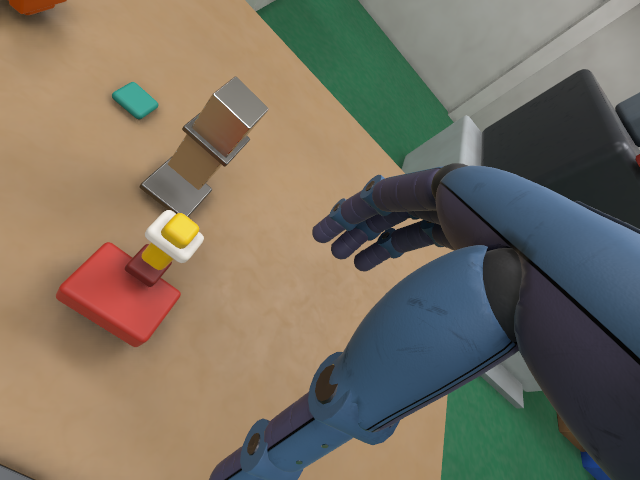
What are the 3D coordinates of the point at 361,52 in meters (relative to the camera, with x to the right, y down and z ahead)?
(0.355, -1.604, 3.038)

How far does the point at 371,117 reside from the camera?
8.867ft

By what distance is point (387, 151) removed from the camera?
265.9cm

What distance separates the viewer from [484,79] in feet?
11.69

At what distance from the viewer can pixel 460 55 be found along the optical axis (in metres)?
3.49

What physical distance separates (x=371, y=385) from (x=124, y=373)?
0.40 metres

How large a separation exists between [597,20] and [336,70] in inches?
89.22

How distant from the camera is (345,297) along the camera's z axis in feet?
2.20

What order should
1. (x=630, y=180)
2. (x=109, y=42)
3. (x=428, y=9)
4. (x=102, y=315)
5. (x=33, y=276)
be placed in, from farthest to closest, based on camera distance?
1. (x=428, y=9)
2. (x=630, y=180)
3. (x=109, y=42)
4. (x=33, y=276)
5. (x=102, y=315)

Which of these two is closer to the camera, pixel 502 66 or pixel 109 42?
pixel 109 42

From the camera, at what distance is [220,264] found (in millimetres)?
530

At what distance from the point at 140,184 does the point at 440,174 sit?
1.498ft

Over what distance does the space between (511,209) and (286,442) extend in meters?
0.10

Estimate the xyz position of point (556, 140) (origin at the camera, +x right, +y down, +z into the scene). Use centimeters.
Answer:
(115.4, -48.5, 173.3)

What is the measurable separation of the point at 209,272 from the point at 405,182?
1.370 ft

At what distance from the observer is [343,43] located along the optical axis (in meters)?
2.88

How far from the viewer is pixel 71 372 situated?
371 millimetres

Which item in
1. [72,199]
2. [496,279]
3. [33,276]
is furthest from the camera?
[72,199]

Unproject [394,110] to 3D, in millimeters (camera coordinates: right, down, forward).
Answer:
(633, -1100, 3017)

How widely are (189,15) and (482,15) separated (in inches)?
135.83

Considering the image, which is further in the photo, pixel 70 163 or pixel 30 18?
pixel 30 18

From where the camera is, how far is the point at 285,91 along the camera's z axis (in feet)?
2.62

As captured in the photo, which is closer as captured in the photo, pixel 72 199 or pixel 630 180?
pixel 72 199
